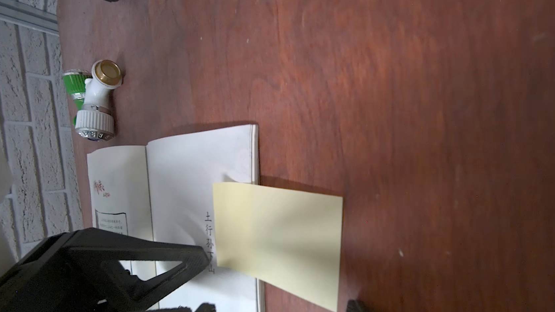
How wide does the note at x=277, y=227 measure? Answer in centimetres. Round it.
5 cm.
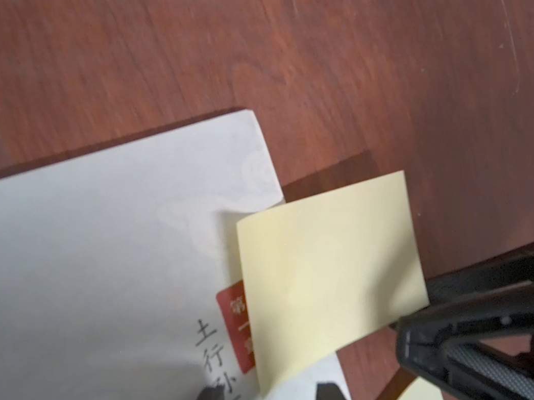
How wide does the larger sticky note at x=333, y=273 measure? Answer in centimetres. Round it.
5 cm.
